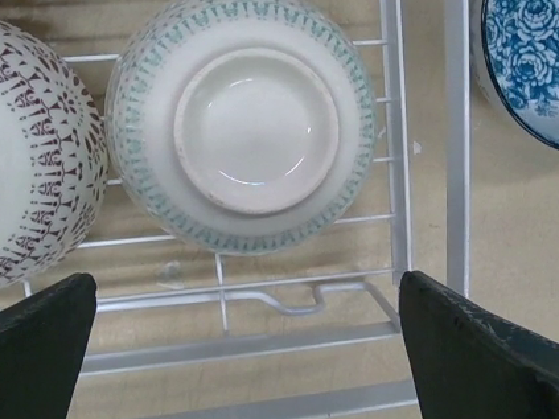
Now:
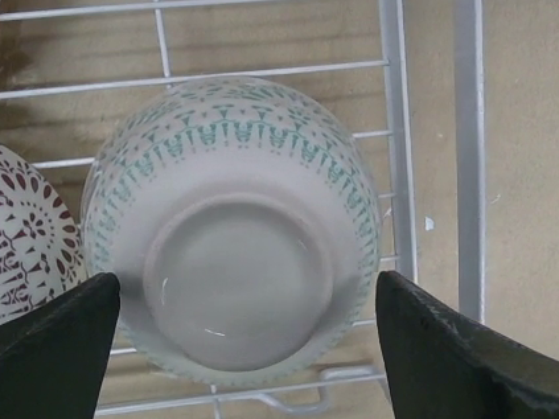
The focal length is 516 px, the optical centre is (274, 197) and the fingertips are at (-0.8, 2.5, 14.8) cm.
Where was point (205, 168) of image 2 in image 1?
[229, 33]
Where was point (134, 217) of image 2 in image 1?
[165, 76]
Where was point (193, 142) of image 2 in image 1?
[218, 15]
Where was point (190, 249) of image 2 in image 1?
[214, 102]
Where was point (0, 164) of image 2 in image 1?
[36, 49]
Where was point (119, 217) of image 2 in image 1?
[151, 79]
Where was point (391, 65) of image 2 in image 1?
out of view
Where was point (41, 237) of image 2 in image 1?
[73, 114]
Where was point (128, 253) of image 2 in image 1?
[160, 106]
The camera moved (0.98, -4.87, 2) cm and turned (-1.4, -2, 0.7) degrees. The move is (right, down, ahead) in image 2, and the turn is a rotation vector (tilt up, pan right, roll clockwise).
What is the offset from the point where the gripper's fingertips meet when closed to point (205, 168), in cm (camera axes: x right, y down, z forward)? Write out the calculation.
Match in image 1: (229, 33)
Lens distortion: small
Corrected for the turn = (229, 33) rotated by (1.4, 2, -0.7) degrees = (245, 20)
Parallax in y = 20 - 168 = -148 px
Pixels from centre = 20 - 197 = -177 px
Depth = (focal length · move down - pixels from centre · move ahead) / parallax = (516 · (-4.87) - (-177) · 2) / (-148) = (-2512.92 - (-354)) / (-148) = -2158.92 / (-148) = 14.6 cm
Right of the camera = (x - centre x) · depth / focal length = (205 - 274) · 14.6 / 516 = -2.0 cm
Down from the camera = (y - centre y) · depth / focal length = (168 - 197) · 14.6 / 516 = -0.8 cm
Offset = (right, down, depth) - fingertips = (-2.0, -0.8, 14.6) - (-0.8, 2.5, 14.8) = (-1.2, -3.3, -0.2) cm
Would the fingertips close on that exact spot? no
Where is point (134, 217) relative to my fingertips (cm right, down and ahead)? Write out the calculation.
Match in image 1: (165, 76)
Lens distortion: small
Corrected for the turn = (165, 76) rotated by (1.4, 2, -0.7) degrees = (182, 65)
Parallax in y = 65 - 217 = -152 px
Pixels from centre = 65 - 197 = -132 px
Depth = (focal length · move down - pixels from centre · move ahead) / parallax = (516 · (-4.87) - (-132) · 2) / (-152) = (-2512.92 - (-264)) / (-152) = -2248.92 / (-152) = 14.8 cm
Right of the camera = (x - centre x) · depth / focal length = (134 - 274) · 14.8 / 516 = -4.0 cm
Down from the camera = (y - centre y) · depth / focal length = (217 - 197) · 14.8 / 516 = 0.6 cm
Offset = (right, down, depth) - fingertips = (-4.0, 0.6, 14.8) - (-0.8, 2.5, 14.8) = (-3.2, -1.9, 0.0) cm
Would the fingertips close on that exact spot? maybe
